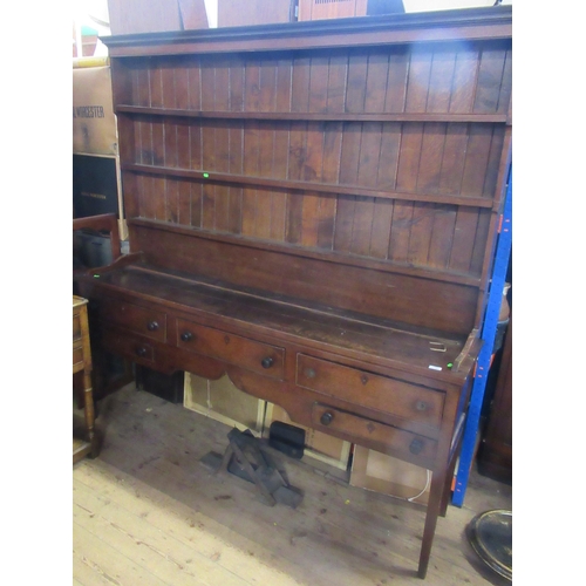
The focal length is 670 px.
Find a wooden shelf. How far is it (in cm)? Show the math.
Pixel: (306, 115)
Edges: (116, 111), (506, 118)
Size in pixels = sqrt((506 - 116)^2 + (118 - 111)^2) = 390 px
Real size: about 153.3 cm
Distance from the camera = focal length * real size / size in pixels = 670 * 153.3 / 390 = 263.4 cm
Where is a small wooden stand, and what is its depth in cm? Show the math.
Pixel: (87, 377)
Edges: (80, 297), (86, 455)
Size in pixels = sqrt((86 - 80)^2 + (455 - 297)^2) = 158 px
Real size: about 65.9 cm
Distance from the camera = focal length * real size / size in pixels = 670 * 65.9 / 158 = 279.4 cm
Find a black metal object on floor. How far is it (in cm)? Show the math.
Pixel: (254, 468)
Edges: (226, 448), (300, 502)
Size in pixels = sqrt((300 - 226)^2 + (502 - 448)^2) = 92 px
Real size: about 39.3 cm
Distance from the camera = focal length * real size / size in pixels = 670 * 39.3 / 92 = 286.2 cm
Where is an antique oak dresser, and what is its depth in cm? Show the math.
Pixel: (317, 217)
Edges: (270, 25), (420, 573)
Size in pixels = sqrt((420 - 270)^2 + (573 - 25)^2) = 568 px
Real size: about 217.5 cm
Distance from the camera = focal length * real size / size in pixels = 670 * 217.5 / 568 = 256.6 cm
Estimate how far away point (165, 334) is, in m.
2.716
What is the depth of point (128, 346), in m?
2.853
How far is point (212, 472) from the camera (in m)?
2.882
